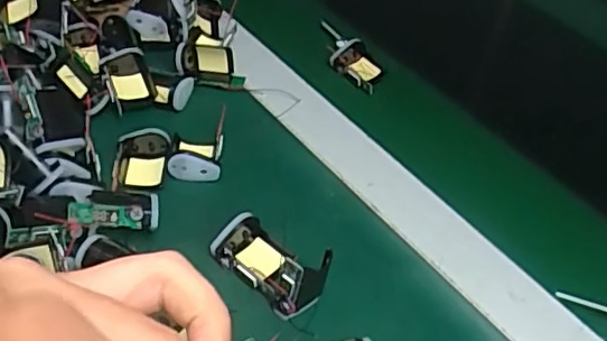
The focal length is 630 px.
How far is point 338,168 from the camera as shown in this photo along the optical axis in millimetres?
464

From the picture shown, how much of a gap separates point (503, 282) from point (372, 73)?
237 millimetres

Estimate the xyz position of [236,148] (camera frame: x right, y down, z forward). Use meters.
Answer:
(-0.049, -0.016, 0.463)

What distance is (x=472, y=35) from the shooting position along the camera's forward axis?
78.0 cm

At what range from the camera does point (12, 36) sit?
1.336ft

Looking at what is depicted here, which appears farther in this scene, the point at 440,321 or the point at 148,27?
the point at 148,27

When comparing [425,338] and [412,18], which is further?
[412,18]

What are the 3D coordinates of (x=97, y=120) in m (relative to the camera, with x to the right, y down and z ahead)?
(-0.155, -0.038, 0.477)

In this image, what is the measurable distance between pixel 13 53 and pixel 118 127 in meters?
0.09

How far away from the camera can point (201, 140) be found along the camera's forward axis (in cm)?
46.7

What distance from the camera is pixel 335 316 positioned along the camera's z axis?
374 millimetres

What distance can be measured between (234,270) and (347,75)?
0.23m

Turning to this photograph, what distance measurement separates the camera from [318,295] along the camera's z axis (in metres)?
0.38

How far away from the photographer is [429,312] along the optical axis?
38.3cm

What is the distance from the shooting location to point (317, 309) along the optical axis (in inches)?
14.84

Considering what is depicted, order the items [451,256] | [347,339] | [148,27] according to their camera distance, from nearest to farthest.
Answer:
[347,339] → [451,256] → [148,27]

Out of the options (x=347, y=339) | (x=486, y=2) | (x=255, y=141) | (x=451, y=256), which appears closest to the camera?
(x=347, y=339)

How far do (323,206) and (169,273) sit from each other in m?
0.28

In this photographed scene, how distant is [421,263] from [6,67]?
30.4cm

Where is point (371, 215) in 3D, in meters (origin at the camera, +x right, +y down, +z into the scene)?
(0.047, 0.031, 0.436)

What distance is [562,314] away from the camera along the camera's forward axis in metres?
0.40

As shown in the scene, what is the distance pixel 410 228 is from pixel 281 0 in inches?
19.18

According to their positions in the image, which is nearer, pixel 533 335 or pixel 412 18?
pixel 533 335
